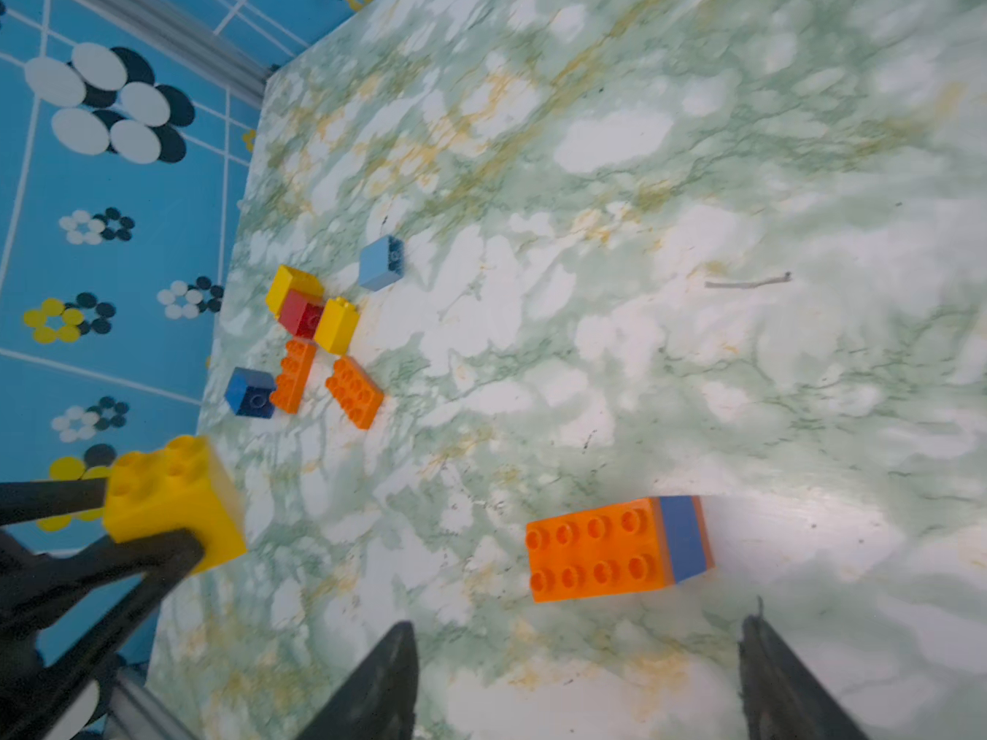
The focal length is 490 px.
How should the gripper move laterally to back off from the yellow brick at 170,490: to the right or to the left?
right

As pictured, is the blue plastic brick at 379,265 to the right or the left of the gripper fingers?
left

Will the fingertips stop short of the blue plastic brick at 379,265 if the gripper is pushed forward 30 inches? (Y/N)
N

